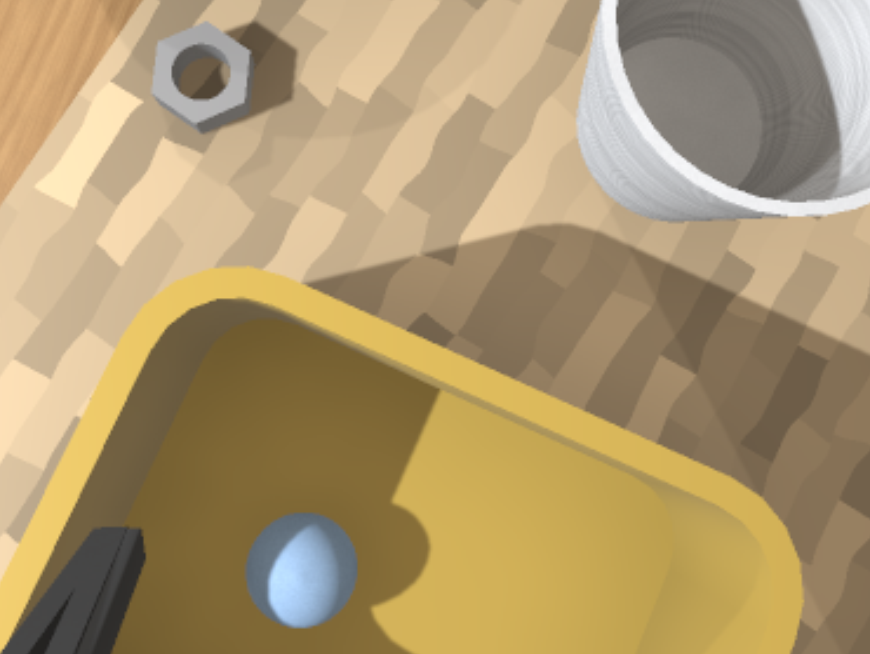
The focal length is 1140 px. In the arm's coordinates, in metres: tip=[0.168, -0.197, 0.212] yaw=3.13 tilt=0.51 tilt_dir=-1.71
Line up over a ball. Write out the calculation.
Ball: pixel (302, 570)
Going straight down, the gripper lands at: (438, 444)
Offset right in the picture ≈ -0.037 m
Offset up in the picture ≈ -0.027 m
Picture right, in the arm's axes = (cos(yaw), sin(yaw)) = (cos(3.13), sin(3.13)) = (-1.000, 0.012)
Picture up, in the arm's axes = (-sin(yaw), cos(yaw)) = (-0.012, -1.000)
Move = offset right · picture right + offset up · picture up = -0.037 · (-1.000, 0.012) + (-0.027) · (-0.012, -1.000) = (0.037, 0.027) m
Goal = tip + move = (0.168, -0.197) + (0.037, 0.027) = (0.205, -0.170) m
Distance to move = √(0.037² + 0.027²) = 0.046 m
Lined up before the move (within 0.02 m)? 0.046 ≥ 0.02, so no
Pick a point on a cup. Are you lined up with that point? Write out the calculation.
Cup: pixel (774, 41)
Going straight down, the gripper lands at: (438, 444)
Offset right in the picture ≈ 0.095 m
Offset up in the picture ≈ 0.109 m
Picture right, in the arm's axes = (cos(yaw), sin(yaw)) = (cos(3.13), sin(3.13)) = (-1.000, 0.012)
Picture up, in the arm's axes = (-sin(yaw), cos(yaw)) = (-0.012, -1.000)
Move = offset right · picture right + offset up · picture up = 0.095 · (-1.000, 0.012) + 0.109 · (-0.012, -1.000) = (-0.096, -0.108) m
Goal = tip + move = (0.168, -0.197) + (-0.096, -0.108) = (0.072, -0.305) m
Distance to move = √((-0.096)² + (-0.108)²) = 0.144 m
Lined up (within 0.02 m)? 0.144 ≥ 0.02, so no
